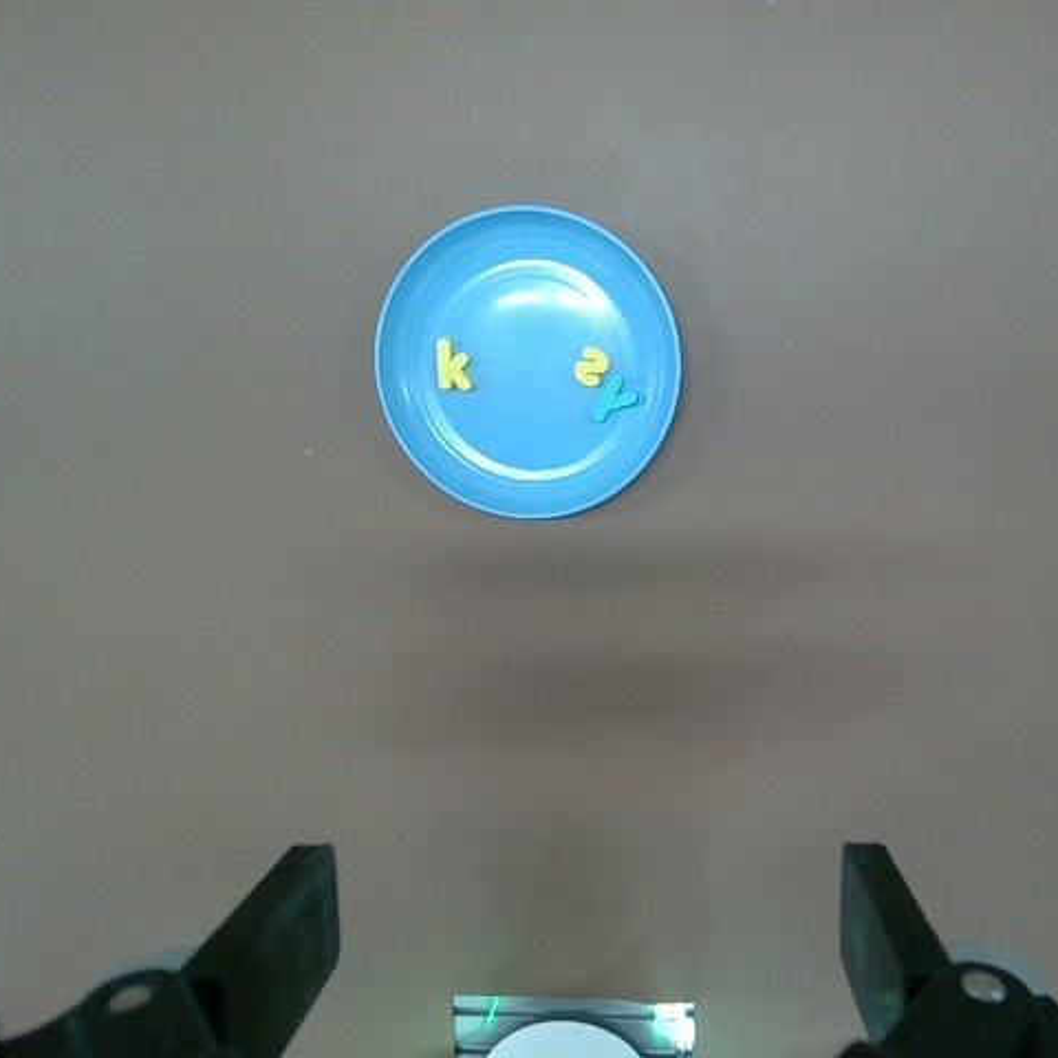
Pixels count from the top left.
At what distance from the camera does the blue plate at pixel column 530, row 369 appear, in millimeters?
about 567mm
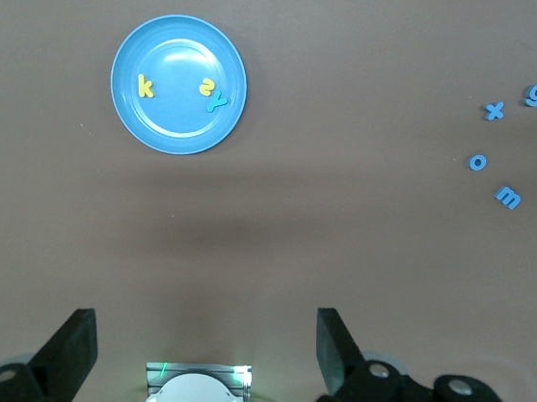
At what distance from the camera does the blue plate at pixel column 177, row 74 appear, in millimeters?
about 554mm
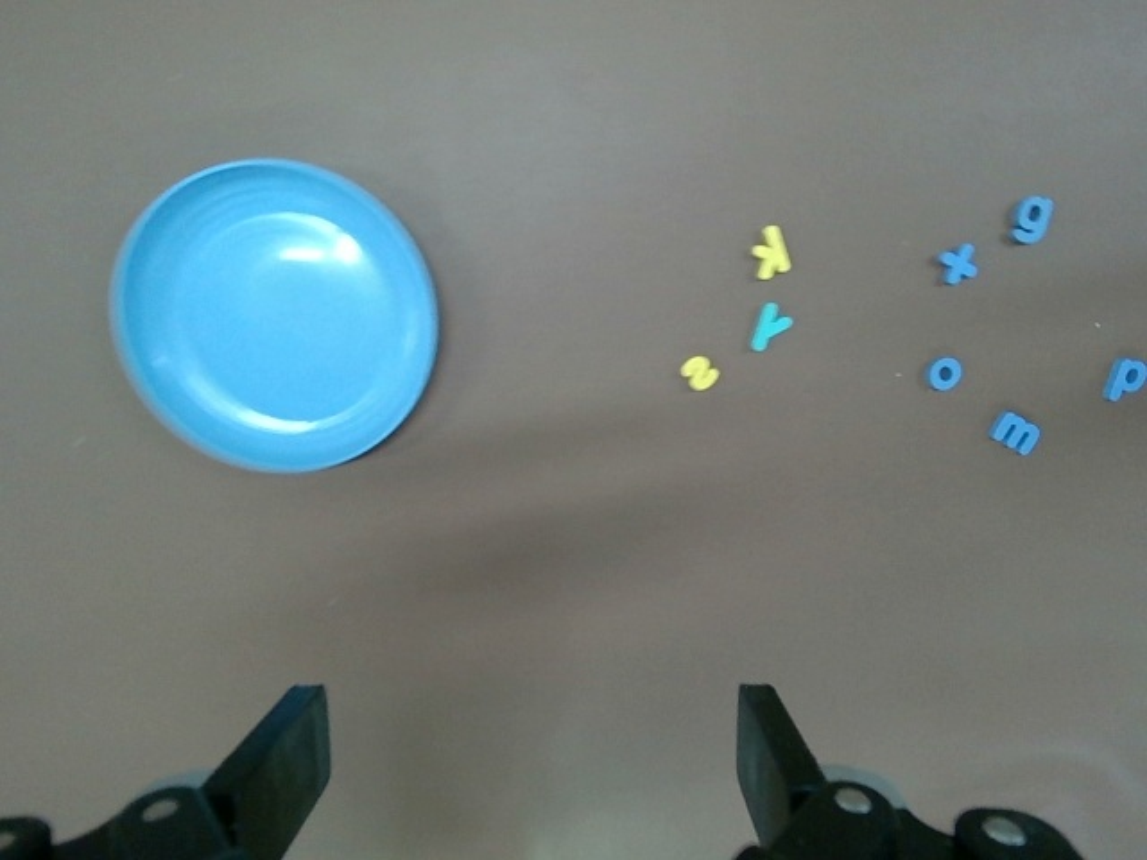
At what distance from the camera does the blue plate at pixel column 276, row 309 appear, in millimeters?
about 459mm
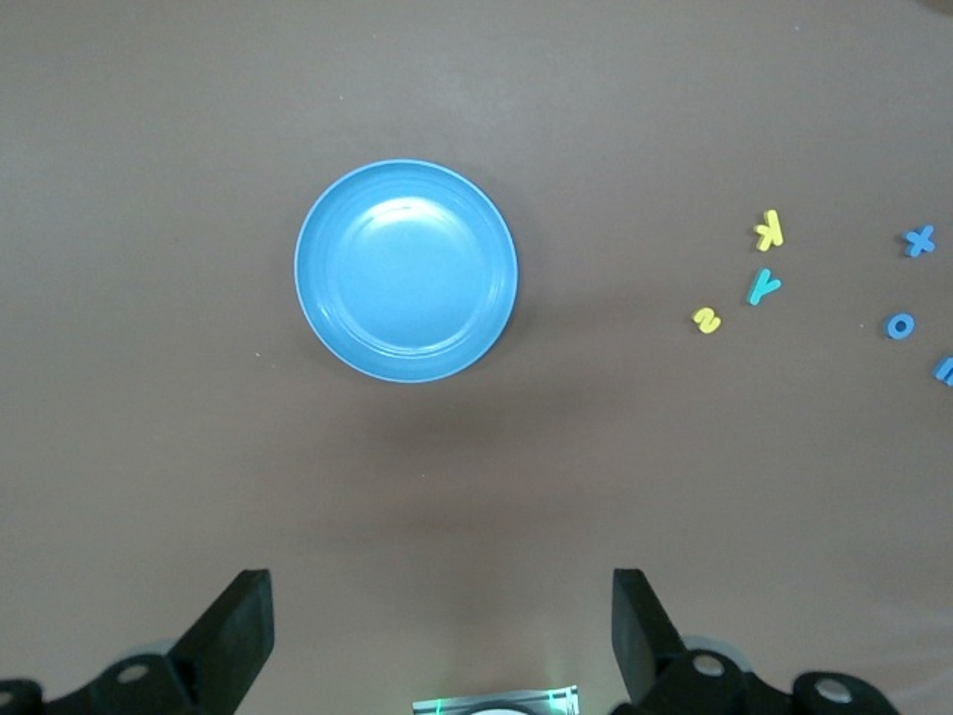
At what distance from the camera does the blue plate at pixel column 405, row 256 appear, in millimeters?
about 526mm
